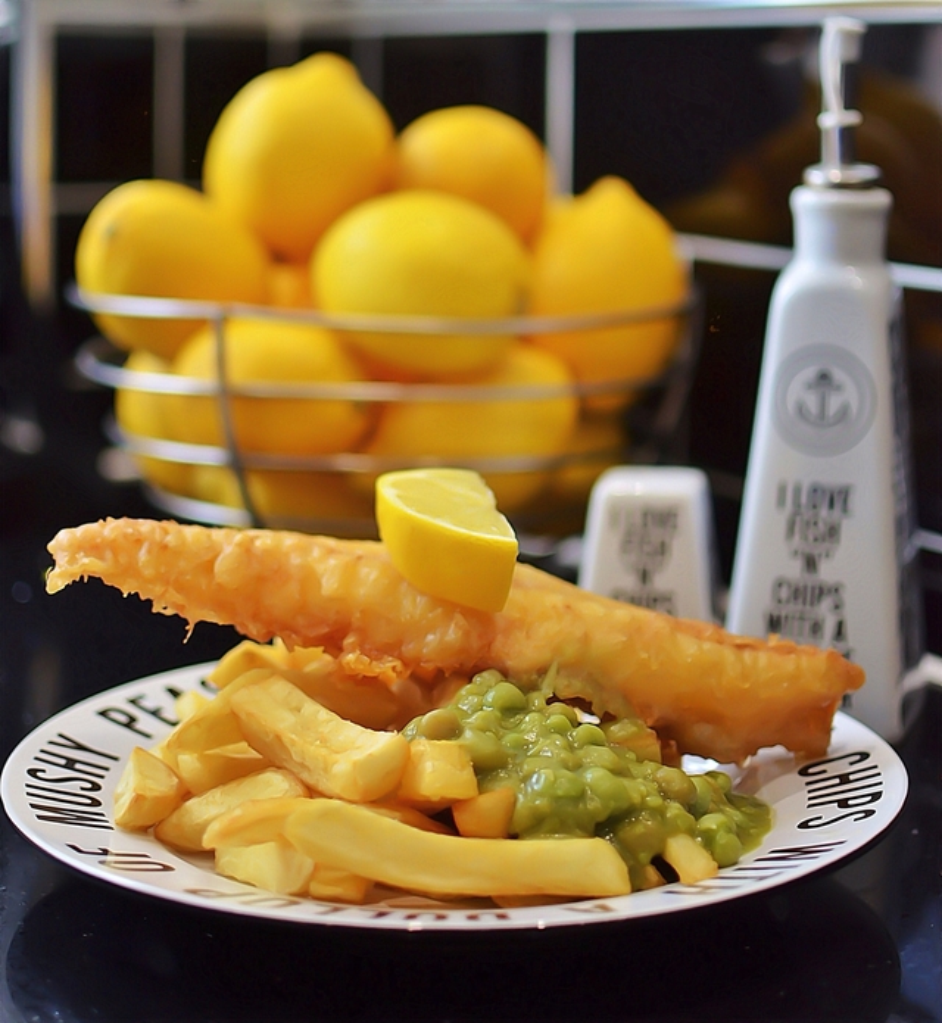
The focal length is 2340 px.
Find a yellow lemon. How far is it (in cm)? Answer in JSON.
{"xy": [608, 280], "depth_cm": 94.3}
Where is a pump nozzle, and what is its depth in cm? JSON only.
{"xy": [835, 109], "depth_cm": 77.4}
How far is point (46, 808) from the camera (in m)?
0.648
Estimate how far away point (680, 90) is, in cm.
100.9
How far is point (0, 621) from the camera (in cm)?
92.0
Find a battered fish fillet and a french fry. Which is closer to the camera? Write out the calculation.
Battered fish fillet: pixel (458, 638), depth ≈ 66.6 cm
French fry: pixel (454, 855), depth ≈ 60.1 cm
Depths: 60.1 < 66.6
Closer to the camera: french fry
